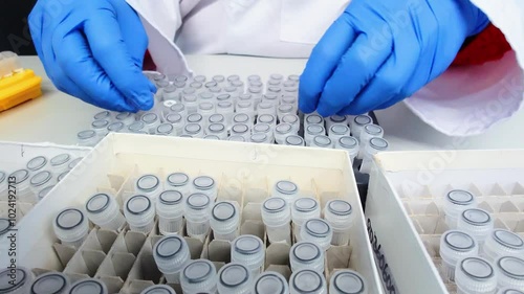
**Question:** Looking at the vial with gray cap near (456, 251), how wide is it?
**Answer:** approximately 1.3 cm

**Question:** please estimate depth for the vial with gray cap near (456, 251)
**Answer:** approximately 18.9 cm

